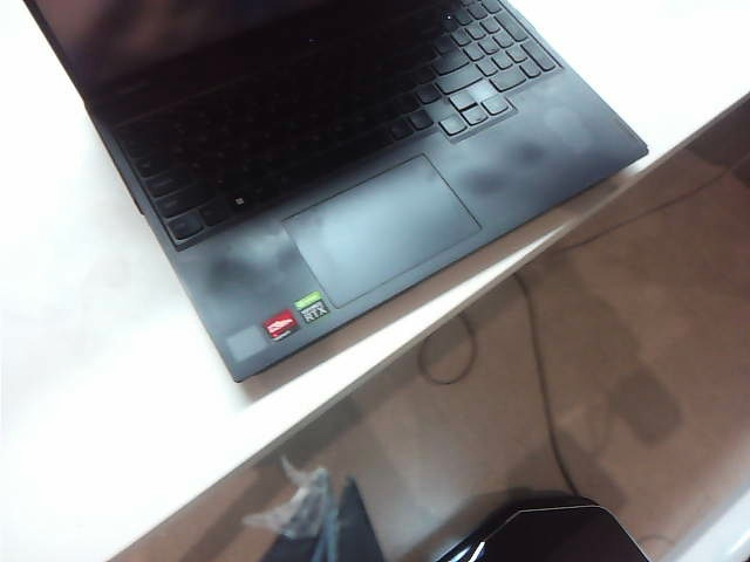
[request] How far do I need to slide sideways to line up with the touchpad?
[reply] right: 0.4 cm
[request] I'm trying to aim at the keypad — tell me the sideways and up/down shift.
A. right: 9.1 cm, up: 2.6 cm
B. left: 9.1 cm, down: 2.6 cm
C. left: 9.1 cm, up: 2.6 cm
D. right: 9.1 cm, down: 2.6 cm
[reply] A
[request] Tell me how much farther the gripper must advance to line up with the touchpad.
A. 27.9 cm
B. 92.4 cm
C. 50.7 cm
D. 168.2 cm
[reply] A
